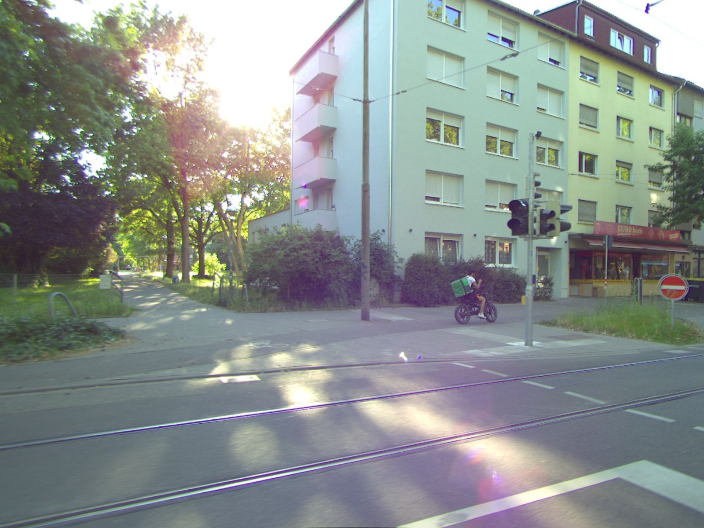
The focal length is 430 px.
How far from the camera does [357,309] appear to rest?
49.6 feet

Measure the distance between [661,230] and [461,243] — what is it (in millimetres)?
17909

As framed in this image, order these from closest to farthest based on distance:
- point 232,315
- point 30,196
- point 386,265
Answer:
point 232,315 < point 386,265 < point 30,196

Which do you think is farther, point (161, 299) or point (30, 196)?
point (30, 196)

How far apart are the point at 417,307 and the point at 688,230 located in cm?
2871

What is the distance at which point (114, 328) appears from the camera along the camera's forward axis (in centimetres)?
957

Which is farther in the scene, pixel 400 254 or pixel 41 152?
pixel 41 152

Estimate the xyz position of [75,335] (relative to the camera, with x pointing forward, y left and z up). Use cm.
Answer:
(852, 538, -134)

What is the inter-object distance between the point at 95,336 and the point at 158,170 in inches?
922

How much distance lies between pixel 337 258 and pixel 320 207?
7.29m

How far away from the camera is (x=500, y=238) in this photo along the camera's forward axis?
75.5 ft

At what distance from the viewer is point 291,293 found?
1765 centimetres

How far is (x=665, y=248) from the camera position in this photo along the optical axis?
28.8 meters

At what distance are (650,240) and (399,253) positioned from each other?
65.6 feet

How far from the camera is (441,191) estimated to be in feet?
68.9

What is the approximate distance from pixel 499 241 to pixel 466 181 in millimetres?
4149

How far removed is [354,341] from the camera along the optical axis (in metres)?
9.23

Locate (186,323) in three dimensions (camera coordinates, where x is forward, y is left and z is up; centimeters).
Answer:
(1132, 430, -149)

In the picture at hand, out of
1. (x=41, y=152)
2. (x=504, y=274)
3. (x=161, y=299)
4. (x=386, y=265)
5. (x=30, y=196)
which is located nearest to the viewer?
(x=161, y=299)

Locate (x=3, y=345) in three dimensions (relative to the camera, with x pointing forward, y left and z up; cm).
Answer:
(752, 599, -135)

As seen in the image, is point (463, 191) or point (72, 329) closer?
point (72, 329)

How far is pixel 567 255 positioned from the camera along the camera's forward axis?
28.1 m

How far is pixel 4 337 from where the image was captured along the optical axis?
7.83m
